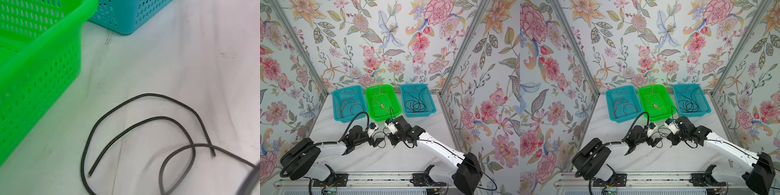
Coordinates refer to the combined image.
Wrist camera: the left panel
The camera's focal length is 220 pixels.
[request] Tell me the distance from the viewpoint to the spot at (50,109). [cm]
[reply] 27.0
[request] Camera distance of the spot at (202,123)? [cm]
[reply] 23.9
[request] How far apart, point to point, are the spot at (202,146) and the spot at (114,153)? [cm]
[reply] 9.3
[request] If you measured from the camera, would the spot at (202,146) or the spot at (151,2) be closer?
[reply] spot at (202,146)
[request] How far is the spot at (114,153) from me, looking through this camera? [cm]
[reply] 22.9
